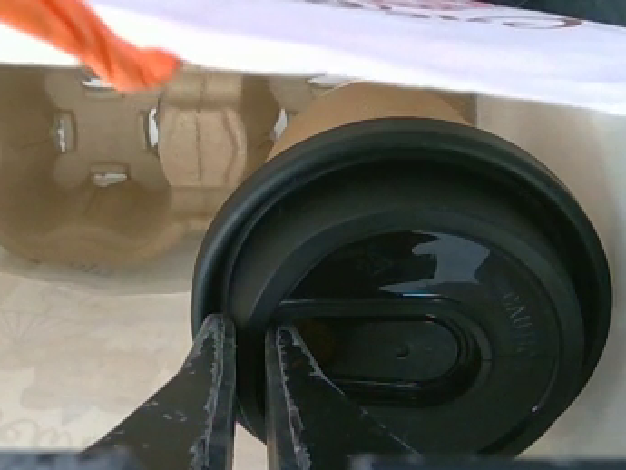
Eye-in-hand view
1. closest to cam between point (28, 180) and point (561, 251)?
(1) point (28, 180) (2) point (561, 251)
2
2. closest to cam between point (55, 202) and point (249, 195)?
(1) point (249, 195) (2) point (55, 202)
1
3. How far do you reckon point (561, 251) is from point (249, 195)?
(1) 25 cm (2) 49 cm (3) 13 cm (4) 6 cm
4
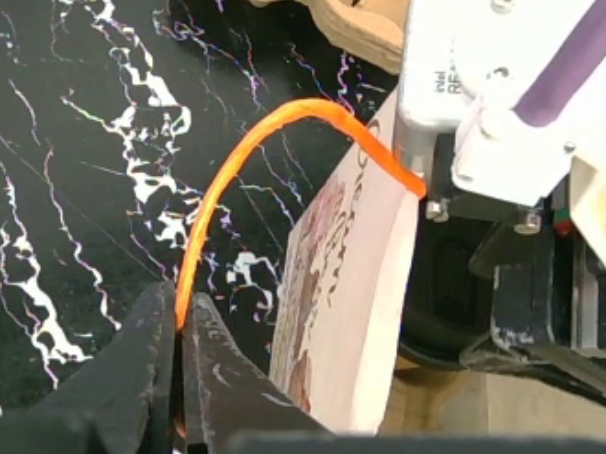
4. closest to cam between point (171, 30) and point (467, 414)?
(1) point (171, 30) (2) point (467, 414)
2
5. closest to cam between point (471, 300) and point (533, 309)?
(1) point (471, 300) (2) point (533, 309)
2
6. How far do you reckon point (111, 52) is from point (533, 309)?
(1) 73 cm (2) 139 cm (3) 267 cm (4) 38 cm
4
